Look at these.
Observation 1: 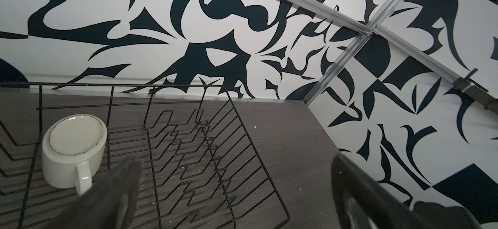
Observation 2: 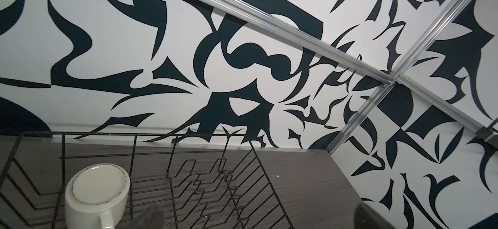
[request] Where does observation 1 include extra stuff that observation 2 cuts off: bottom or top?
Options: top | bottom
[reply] bottom
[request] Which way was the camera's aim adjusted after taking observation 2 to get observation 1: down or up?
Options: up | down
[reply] down
